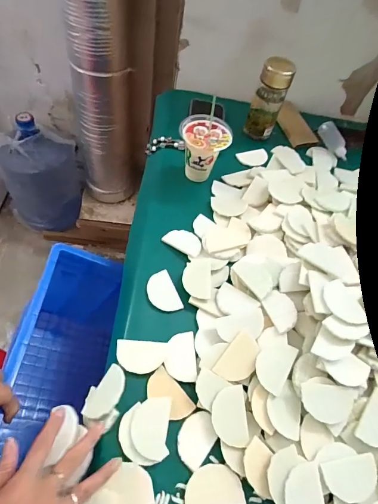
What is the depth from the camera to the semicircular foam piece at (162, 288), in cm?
51.8
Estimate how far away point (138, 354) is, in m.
0.457
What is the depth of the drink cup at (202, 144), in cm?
63.6
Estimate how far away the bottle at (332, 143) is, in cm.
76.9
